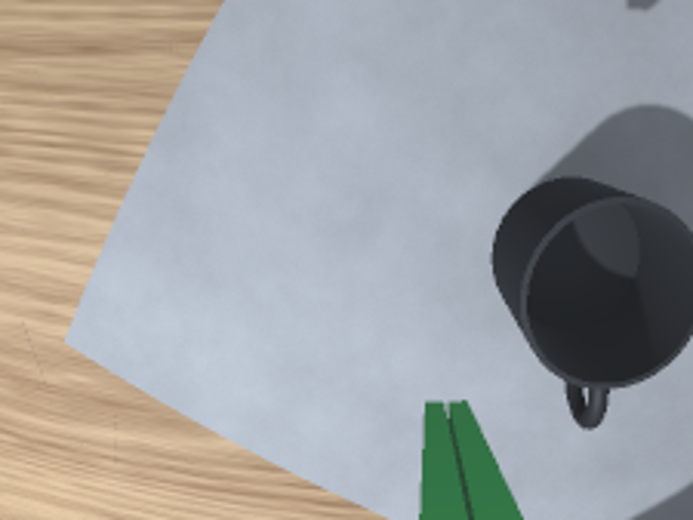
| the mug seen at (x=599, y=287) distance from lens | 0.35 meters |
| range to the point at (x=106, y=115) | 0.36 meters |
| the point at (x=478, y=256) distance from lens | 0.36 meters |
